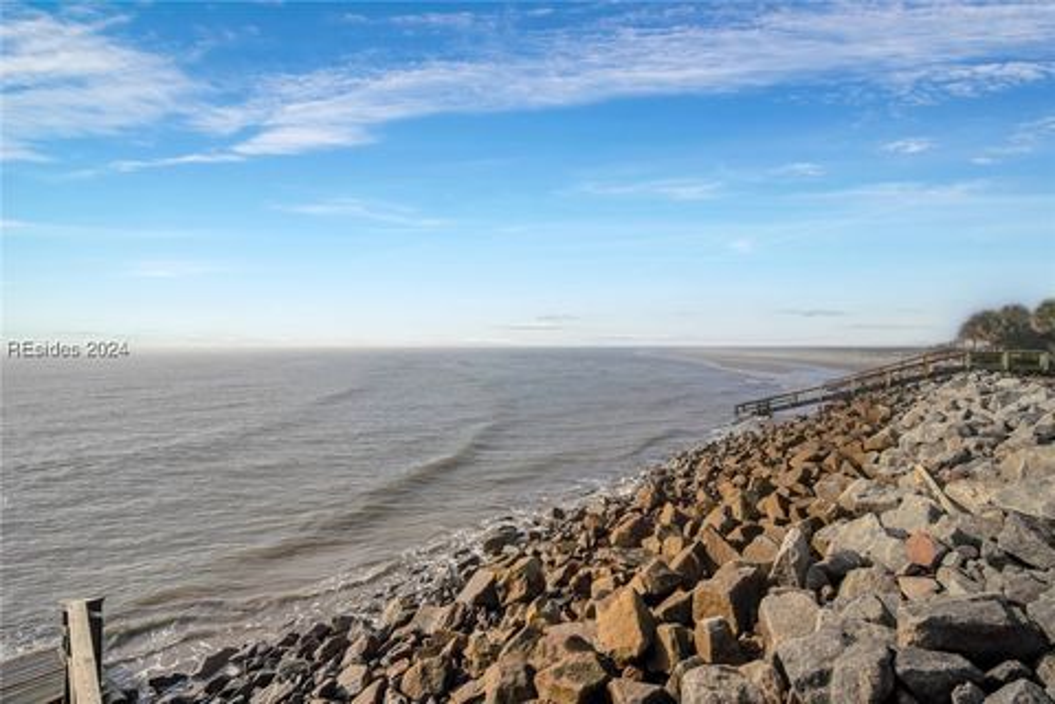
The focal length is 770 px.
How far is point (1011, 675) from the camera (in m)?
4.672
